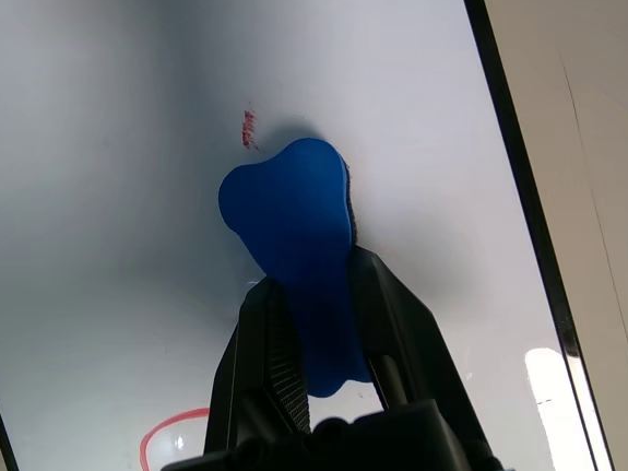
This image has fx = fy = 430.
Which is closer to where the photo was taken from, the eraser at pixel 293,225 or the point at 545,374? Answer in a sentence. Of the two, the eraser at pixel 293,225 and the point at 545,374, the one nearest the camera is the eraser at pixel 293,225.
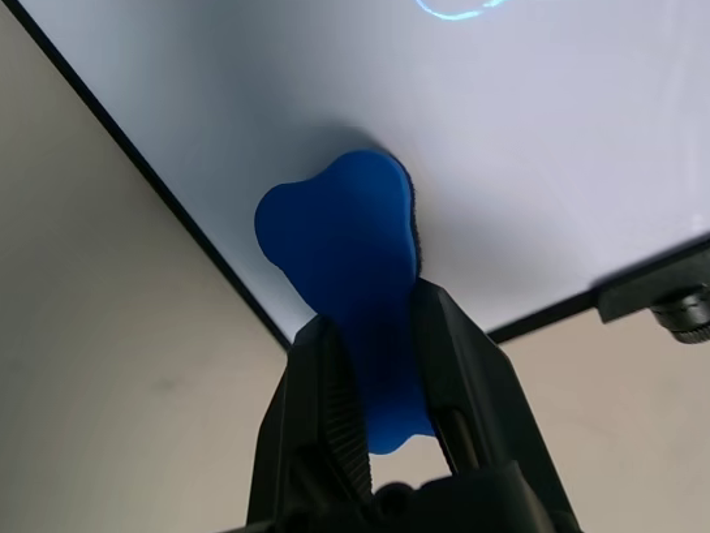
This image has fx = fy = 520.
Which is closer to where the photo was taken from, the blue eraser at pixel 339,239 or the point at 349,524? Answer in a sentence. Of the two, the blue eraser at pixel 339,239 and the point at 349,524, the one nearest the camera is the point at 349,524.
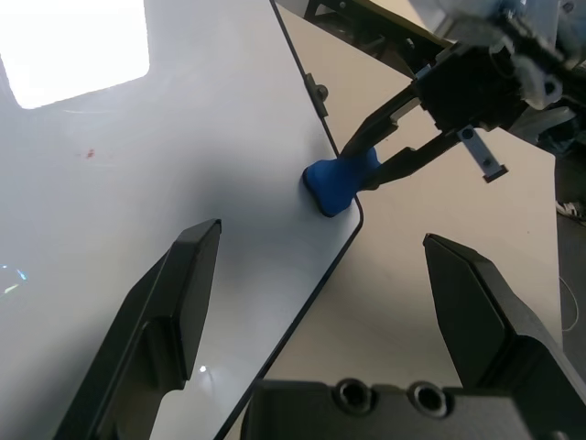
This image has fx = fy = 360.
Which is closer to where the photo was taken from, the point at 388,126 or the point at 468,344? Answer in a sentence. Of the two, the point at 388,126 and the point at 468,344, the one nearest the camera is the point at 468,344.
